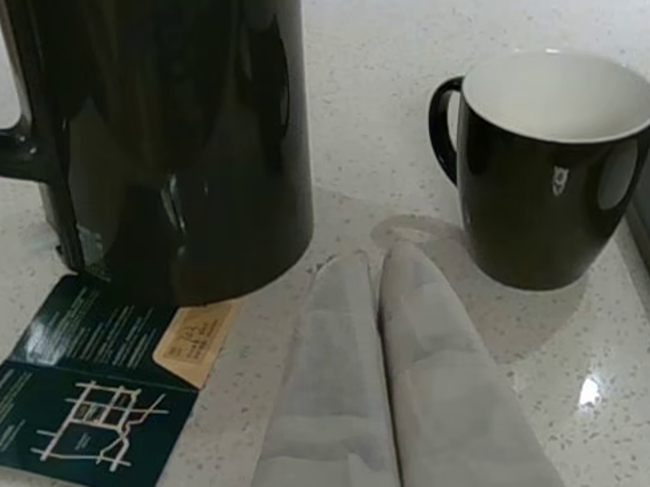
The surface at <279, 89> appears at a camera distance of 40.1cm.
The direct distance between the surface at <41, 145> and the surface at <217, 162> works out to 7.8cm.
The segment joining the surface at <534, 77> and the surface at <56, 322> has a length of 26.8cm.
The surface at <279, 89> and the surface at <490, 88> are 11.0cm apart.
